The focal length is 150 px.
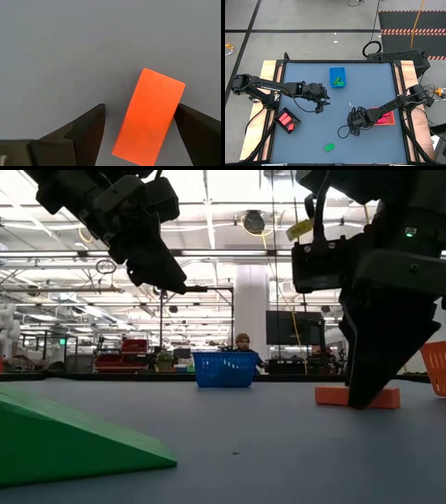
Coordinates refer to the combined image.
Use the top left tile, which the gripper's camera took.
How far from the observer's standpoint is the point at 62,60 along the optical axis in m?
0.111

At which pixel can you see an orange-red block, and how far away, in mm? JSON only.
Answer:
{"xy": [149, 117], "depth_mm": 88}

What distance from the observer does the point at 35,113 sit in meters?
0.111

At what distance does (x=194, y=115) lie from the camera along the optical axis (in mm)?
78

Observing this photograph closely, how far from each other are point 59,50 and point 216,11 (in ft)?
0.379

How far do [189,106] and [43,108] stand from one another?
0.345ft

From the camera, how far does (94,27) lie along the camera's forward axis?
10.8 centimetres

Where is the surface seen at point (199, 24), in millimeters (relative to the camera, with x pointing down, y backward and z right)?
(-42, -99, 63)

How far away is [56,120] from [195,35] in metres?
0.116

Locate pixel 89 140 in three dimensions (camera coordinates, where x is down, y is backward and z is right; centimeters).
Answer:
(2.8, -7.2, -1.0)

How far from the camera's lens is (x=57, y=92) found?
0.368 ft

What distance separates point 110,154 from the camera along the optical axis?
108mm

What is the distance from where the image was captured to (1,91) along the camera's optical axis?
11.7 centimetres

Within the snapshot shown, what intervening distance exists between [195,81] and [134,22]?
6.0cm

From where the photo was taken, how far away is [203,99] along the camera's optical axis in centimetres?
10.0

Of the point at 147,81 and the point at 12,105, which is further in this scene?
the point at 12,105

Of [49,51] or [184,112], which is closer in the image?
[184,112]
